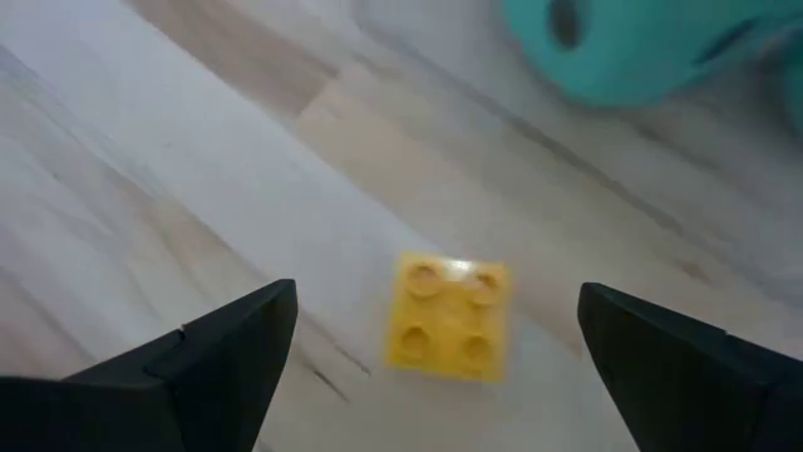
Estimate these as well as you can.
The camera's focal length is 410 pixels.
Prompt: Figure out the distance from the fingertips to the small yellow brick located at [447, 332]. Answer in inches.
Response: 0.4 in in a straight line.

